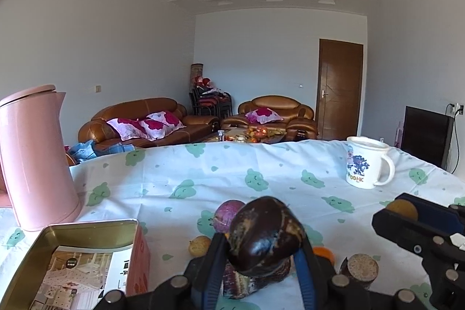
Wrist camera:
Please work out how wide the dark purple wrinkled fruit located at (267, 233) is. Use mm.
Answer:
Just about 39 mm.
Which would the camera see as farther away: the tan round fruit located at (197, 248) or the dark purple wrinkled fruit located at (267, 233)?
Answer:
I think the tan round fruit.
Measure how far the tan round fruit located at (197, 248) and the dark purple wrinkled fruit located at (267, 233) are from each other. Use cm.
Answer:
Just about 16.4 cm.
